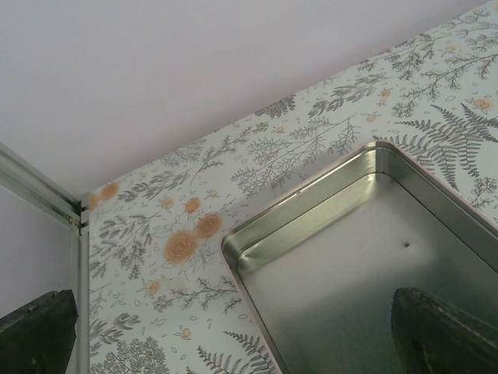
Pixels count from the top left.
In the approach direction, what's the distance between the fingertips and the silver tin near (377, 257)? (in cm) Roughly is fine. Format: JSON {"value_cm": 18}
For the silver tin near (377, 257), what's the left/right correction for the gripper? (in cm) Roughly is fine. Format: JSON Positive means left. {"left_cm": -13}
